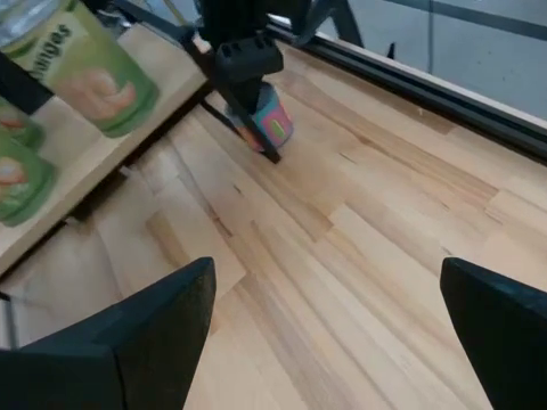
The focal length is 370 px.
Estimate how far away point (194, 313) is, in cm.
8.8
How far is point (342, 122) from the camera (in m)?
0.432
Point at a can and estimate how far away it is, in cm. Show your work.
Location: (55, 40)
Endpoints: (50, 88), (101, 24)
Size in the image = sqrt((101 - 50)^2 + (88 - 24)^2) = 82 px
True size ≈ 6.2 cm
Distance = focal length * true size / size in the image = 370 * 6.2 / 82 = 28.0 cm
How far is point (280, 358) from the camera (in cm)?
31.7
